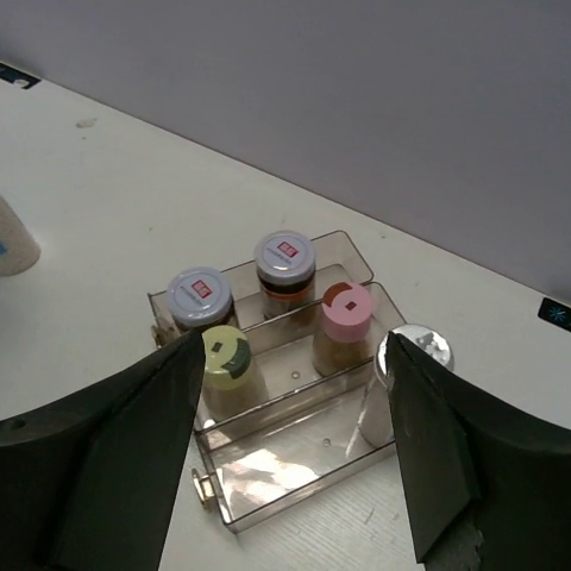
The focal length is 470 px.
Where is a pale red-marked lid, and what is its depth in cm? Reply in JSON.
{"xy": [346, 302], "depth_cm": 42.0}
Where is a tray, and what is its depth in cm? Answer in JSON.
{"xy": [342, 262], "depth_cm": 58.2}
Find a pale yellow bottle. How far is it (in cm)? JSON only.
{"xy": [233, 381], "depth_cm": 39.6}
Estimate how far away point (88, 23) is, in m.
0.64
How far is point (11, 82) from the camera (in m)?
0.80
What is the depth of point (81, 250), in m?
0.59
